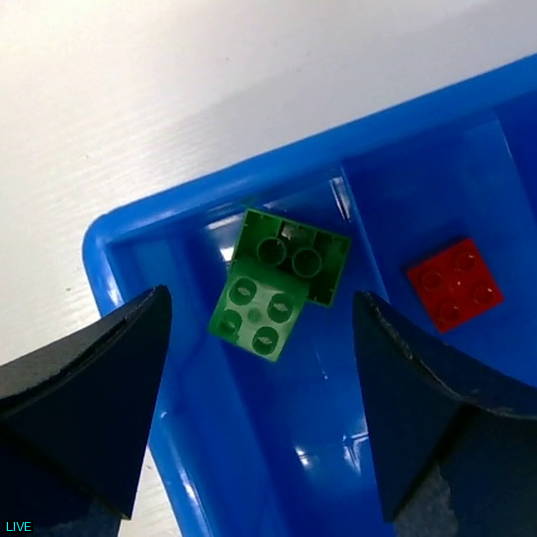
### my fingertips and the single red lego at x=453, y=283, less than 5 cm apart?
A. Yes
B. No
B

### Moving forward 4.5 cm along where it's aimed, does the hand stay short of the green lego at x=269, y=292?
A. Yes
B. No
B

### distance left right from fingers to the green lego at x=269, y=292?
0.1 cm to the right

